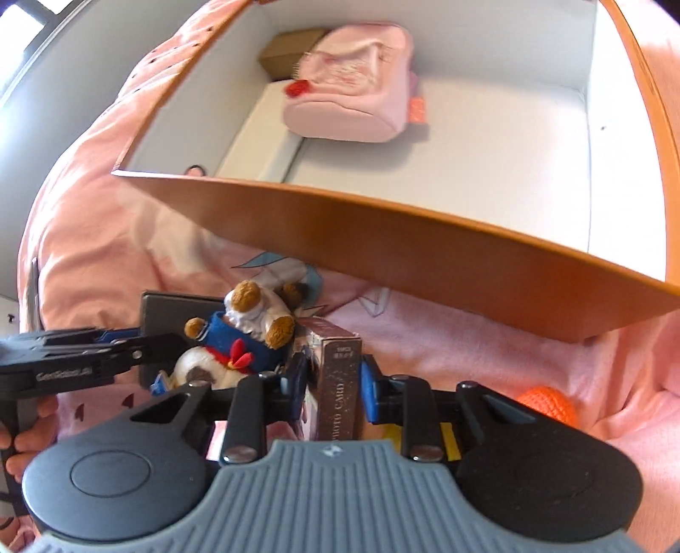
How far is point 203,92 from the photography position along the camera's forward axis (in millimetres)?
208

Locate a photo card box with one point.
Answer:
(340,383)

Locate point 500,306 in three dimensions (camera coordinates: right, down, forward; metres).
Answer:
(0.078, 0.010, 0.136)

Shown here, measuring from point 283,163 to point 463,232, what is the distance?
0.197 metres

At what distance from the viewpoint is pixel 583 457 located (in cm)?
4.4

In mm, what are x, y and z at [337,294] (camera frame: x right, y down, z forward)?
(2, 5, 219)

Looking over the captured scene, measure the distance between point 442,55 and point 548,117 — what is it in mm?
105

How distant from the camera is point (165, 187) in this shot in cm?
15.6

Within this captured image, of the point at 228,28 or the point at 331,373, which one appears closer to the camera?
the point at 331,373

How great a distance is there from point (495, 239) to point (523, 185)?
146 millimetres

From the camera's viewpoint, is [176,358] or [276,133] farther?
[276,133]

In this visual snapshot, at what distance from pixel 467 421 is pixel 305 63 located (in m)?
0.259

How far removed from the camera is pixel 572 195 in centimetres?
16.4

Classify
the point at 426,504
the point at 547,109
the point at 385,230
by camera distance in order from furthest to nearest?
the point at 547,109 → the point at 385,230 → the point at 426,504

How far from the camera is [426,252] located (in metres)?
0.109

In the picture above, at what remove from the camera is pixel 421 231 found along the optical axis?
0.093 metres

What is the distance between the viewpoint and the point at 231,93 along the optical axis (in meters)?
0.234

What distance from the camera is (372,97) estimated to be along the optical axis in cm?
18.1
